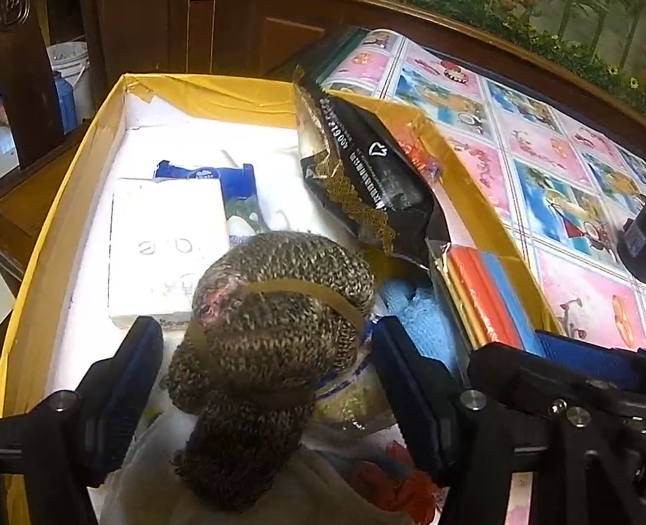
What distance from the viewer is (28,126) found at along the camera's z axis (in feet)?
1.725

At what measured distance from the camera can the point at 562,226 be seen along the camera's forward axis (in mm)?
317

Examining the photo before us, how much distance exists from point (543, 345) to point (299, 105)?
16.9 centimetres

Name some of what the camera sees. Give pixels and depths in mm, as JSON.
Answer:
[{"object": "yellow box", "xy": [61, 199], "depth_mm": 140}, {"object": "knitted roll", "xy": [269, 336], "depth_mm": 90}]

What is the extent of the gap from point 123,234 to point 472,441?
5.30 inches

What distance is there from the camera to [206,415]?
9.1 cm

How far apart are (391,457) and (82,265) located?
165mm

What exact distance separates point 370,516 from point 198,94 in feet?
0.855

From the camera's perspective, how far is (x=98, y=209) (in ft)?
0.620

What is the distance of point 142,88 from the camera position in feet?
0.731

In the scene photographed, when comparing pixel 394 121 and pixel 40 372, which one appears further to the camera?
pixel 394 121

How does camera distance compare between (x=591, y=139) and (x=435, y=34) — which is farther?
(x=435, y=34)

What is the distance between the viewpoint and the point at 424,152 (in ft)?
0.852

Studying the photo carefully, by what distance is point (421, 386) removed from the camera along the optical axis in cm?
8.9

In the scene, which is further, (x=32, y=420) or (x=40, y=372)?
(x=40, y=372)

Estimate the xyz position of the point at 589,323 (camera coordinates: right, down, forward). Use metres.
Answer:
(0.204, 0.051, 0.240)

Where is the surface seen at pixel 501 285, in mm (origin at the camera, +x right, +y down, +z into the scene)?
(73, 11, 145)

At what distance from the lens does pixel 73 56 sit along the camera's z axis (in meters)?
1.275
